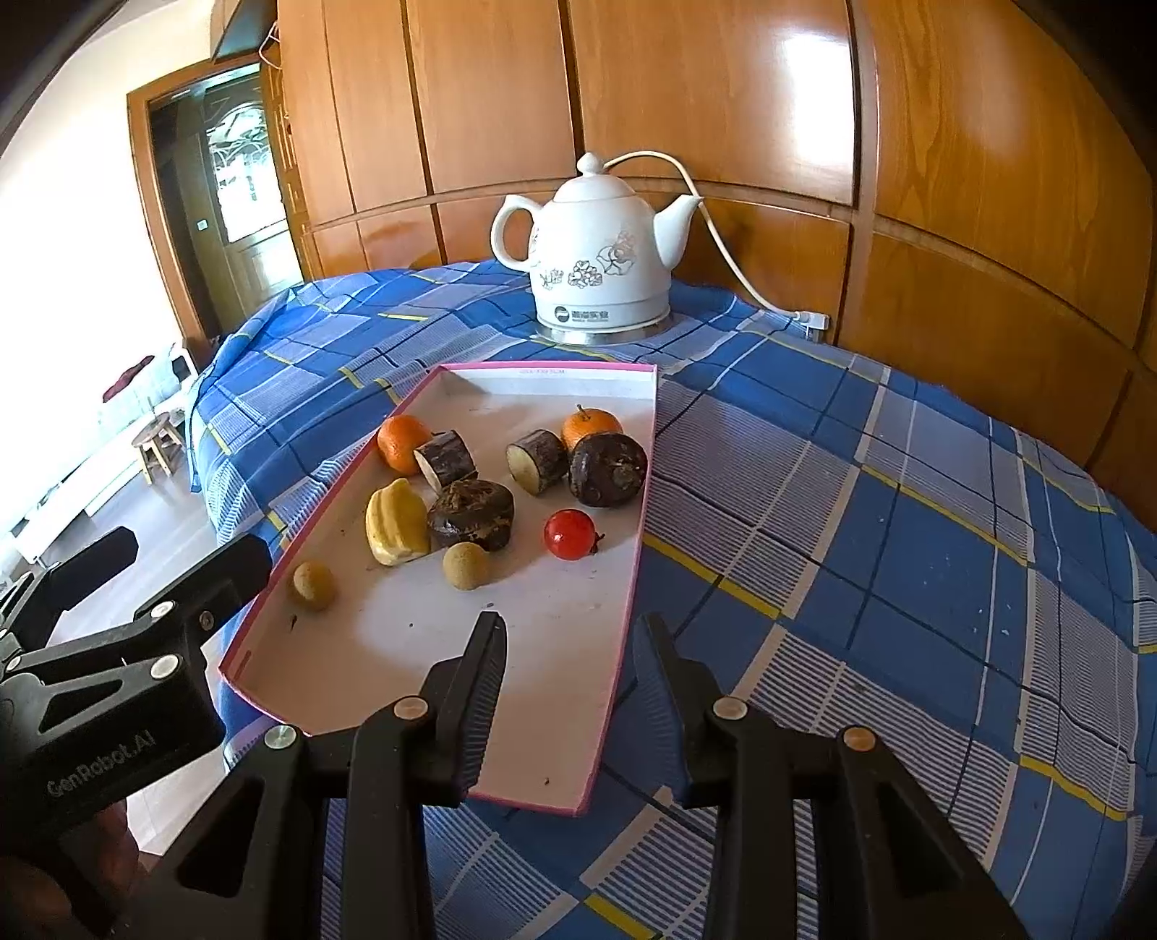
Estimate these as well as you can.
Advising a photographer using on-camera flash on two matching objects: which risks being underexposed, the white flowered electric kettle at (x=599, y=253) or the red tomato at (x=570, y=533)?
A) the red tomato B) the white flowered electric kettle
B
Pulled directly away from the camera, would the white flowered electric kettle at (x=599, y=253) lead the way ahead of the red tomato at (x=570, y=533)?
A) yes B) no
A
